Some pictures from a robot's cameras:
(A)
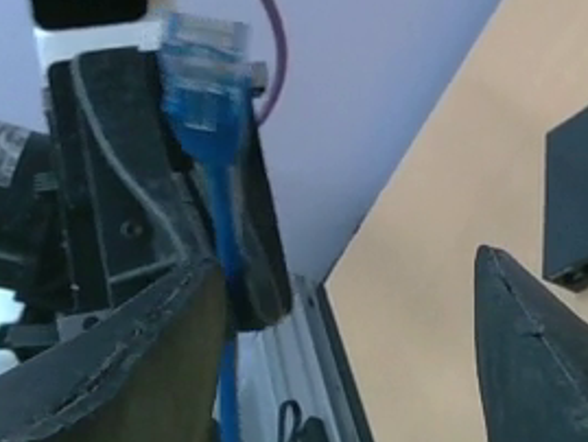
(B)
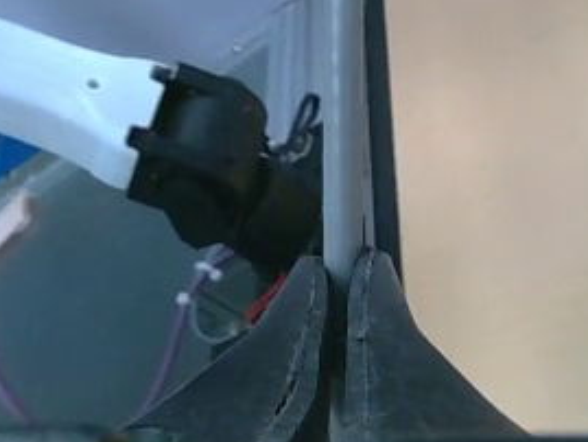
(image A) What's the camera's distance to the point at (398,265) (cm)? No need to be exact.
67
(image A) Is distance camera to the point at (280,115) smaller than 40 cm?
No.
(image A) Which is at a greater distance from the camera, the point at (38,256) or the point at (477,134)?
point at (477,134)
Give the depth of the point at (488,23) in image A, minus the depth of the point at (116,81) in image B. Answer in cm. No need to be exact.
20
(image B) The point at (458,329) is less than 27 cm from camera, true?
No.
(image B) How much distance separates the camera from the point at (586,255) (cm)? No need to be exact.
43
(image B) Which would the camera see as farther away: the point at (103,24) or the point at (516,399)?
point at (103,24)
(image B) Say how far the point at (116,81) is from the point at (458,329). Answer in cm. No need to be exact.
23
